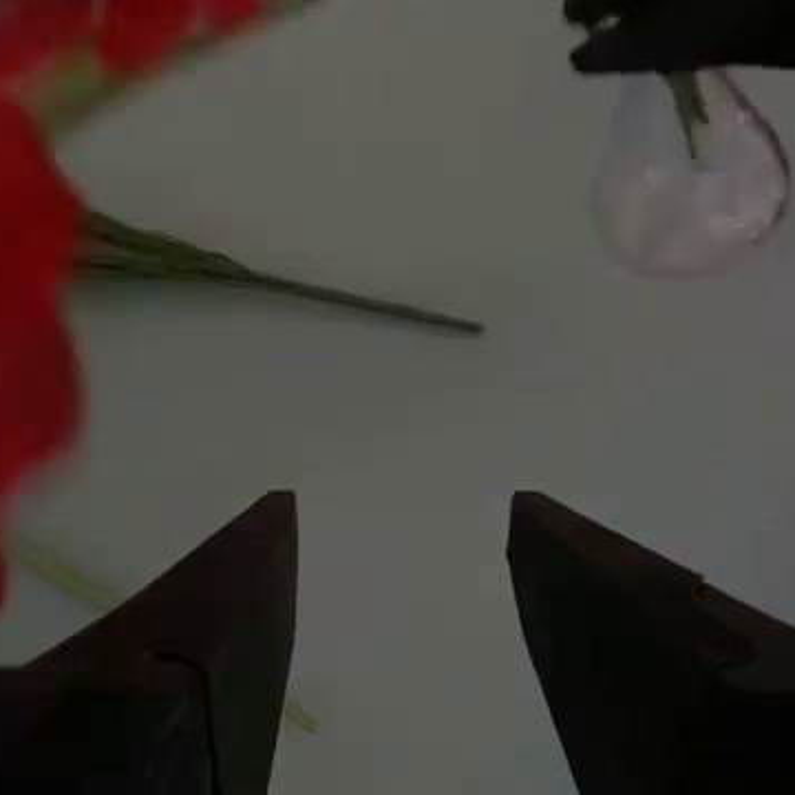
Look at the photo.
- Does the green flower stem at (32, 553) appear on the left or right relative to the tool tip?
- Left.
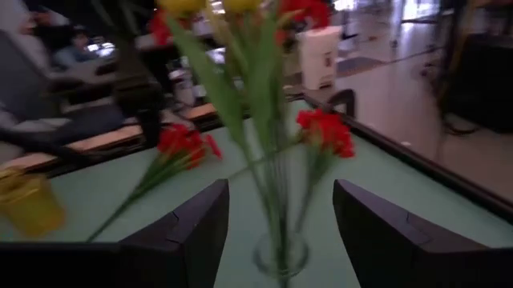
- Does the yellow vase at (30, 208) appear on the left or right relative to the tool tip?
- Left.
